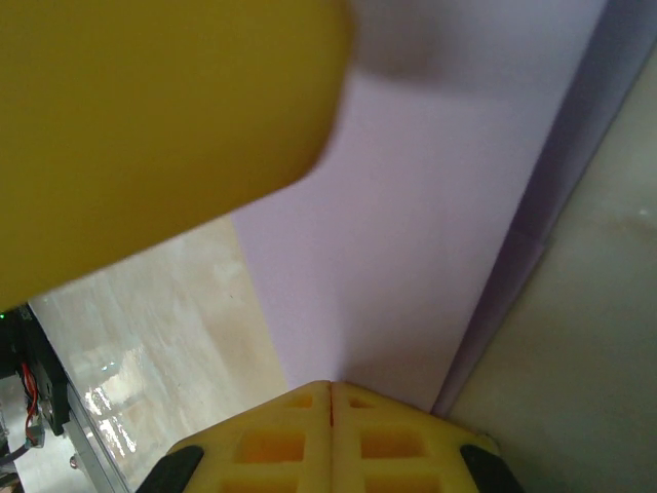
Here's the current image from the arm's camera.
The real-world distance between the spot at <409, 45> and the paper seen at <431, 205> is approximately 26 millimetres.
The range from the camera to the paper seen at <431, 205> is 68 millimetres.
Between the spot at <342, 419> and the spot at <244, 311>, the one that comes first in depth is the spot at <342, 419>.
